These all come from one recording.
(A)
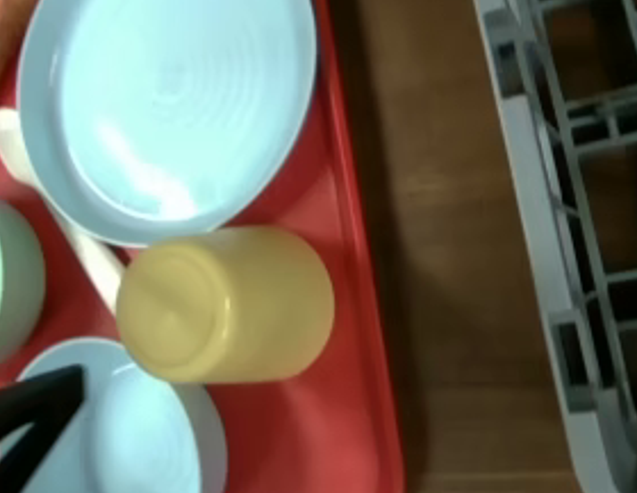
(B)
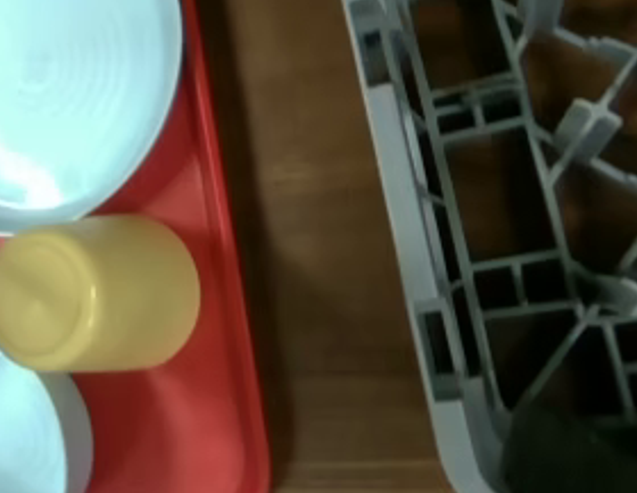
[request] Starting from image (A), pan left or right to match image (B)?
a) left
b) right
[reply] b
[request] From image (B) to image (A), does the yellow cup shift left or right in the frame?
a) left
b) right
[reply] b
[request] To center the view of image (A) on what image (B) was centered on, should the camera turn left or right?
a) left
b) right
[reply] b
